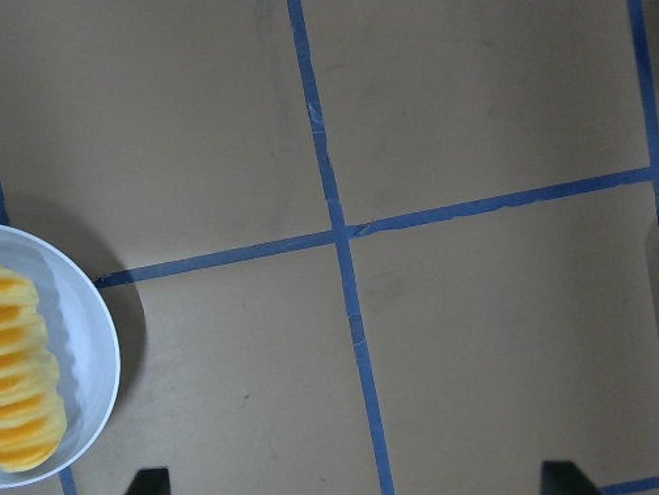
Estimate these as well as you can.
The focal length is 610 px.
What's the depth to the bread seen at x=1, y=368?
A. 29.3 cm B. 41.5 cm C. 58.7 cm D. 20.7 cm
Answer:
B
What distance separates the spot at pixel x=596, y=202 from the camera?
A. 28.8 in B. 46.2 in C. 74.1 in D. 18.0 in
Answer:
D
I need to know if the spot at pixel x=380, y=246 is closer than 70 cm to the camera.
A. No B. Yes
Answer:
B
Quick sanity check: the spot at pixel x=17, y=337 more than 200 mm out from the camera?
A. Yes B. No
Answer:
A
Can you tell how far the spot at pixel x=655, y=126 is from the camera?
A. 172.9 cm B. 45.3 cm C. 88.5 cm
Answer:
B
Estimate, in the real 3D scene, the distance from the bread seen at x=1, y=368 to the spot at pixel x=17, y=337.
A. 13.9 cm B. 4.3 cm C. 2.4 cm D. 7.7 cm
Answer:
C
